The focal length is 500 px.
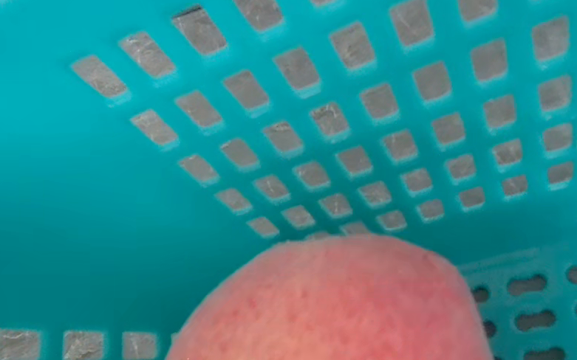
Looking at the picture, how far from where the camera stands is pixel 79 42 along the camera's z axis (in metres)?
0.09

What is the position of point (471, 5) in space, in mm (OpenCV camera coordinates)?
(30, -26, 80)

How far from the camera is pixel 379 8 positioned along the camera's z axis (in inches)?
3.17

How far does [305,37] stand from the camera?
0.279 ft

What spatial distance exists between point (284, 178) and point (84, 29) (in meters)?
0.05

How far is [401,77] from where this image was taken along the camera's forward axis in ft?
0.30

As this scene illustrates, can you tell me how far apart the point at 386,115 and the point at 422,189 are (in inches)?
1.01

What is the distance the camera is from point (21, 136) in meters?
0.10

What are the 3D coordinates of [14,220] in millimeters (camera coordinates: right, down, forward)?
(-52, 8, 103)

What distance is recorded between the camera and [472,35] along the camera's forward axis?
0.274 feet

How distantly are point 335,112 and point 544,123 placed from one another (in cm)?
4.4

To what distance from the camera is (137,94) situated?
9.5 cm

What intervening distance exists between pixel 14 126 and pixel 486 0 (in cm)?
8.4

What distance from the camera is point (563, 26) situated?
83 mm

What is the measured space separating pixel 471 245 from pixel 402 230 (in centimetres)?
1.9

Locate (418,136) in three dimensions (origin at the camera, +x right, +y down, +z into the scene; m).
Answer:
(0.028, -0.008, 0.102)

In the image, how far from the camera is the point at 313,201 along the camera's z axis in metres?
0.12
